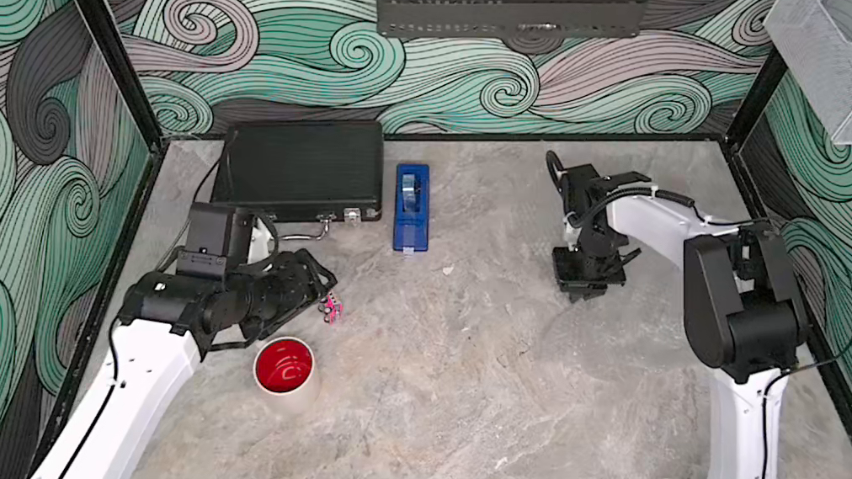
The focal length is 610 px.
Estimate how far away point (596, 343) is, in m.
0.952
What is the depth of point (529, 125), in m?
1.254
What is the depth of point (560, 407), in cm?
88.4
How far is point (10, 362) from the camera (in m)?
0.850
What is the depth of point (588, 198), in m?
0.781
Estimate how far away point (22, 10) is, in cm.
87.3
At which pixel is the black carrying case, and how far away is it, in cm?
(258, 176), 110.1 cm
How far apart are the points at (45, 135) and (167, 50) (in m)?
0.289
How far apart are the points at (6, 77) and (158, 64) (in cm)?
33.2
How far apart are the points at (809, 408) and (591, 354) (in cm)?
31.3
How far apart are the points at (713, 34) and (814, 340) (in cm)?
54.7
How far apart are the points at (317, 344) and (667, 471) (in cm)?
52.8
